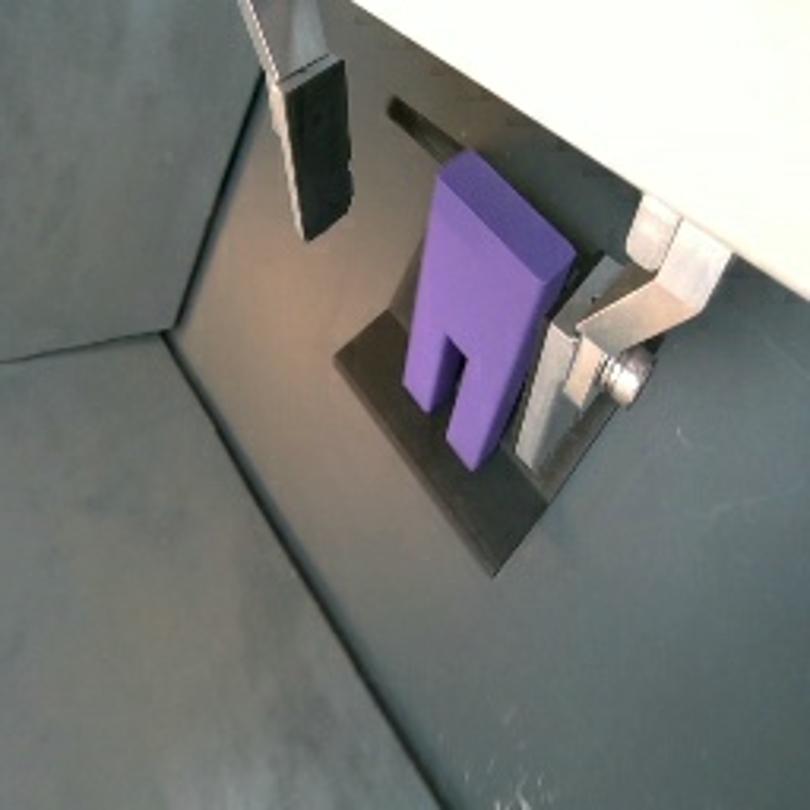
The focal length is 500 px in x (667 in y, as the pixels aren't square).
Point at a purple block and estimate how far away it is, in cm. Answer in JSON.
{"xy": [495, 267], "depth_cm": 17.5}
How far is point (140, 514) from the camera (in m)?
0.35
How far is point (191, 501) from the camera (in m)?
0.35
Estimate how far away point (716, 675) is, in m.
0.21
